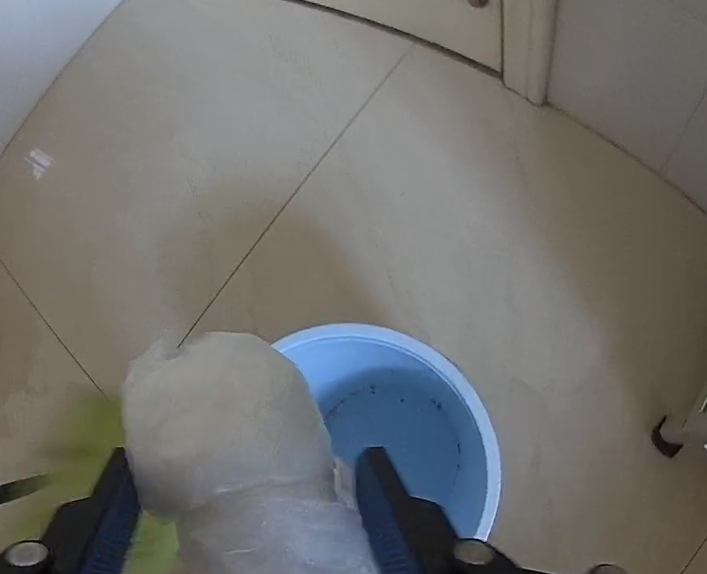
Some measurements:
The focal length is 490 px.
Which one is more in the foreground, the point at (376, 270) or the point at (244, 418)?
The point at (244, 418).

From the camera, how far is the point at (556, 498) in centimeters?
57 cm.

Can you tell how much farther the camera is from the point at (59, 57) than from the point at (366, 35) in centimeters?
15 cm.

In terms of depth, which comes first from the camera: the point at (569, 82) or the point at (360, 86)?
The point at (569, 82).

